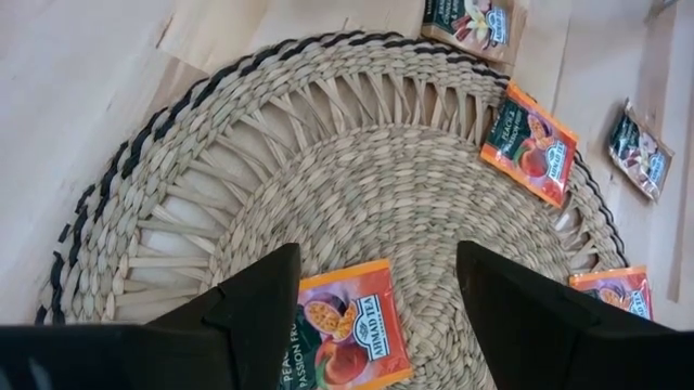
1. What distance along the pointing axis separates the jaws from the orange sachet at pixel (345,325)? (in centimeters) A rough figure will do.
About 5 centimeters
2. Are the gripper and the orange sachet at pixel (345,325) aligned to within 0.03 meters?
No
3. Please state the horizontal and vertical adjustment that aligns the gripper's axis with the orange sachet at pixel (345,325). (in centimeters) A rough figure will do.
Left: 1 centimeter, down: 7 centimeters
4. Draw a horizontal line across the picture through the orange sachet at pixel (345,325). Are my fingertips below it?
No
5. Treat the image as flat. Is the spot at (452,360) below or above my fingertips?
Below
